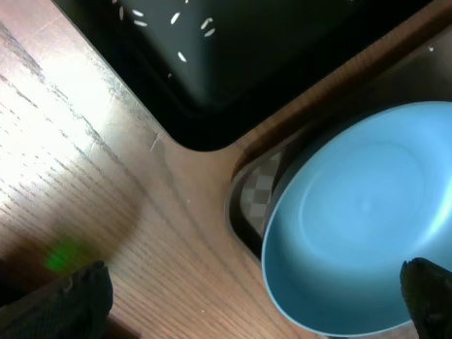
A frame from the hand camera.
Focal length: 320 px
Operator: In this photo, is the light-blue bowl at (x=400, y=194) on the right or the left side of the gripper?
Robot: right
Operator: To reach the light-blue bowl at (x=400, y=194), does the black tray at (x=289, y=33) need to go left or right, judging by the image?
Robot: right
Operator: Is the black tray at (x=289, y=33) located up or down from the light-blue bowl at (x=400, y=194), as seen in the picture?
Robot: up
